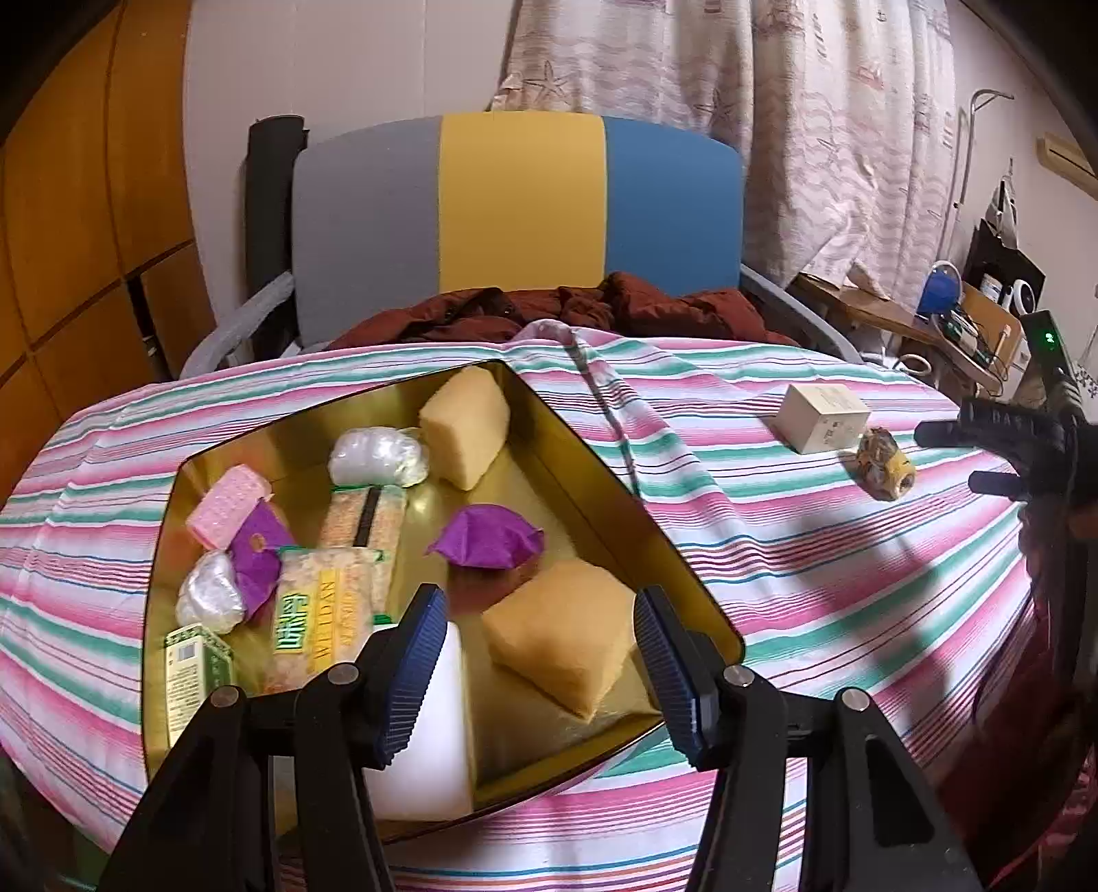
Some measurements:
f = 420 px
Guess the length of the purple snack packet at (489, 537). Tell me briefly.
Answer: 5.5 cm.
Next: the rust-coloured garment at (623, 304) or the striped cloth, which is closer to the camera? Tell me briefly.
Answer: the striped cloth
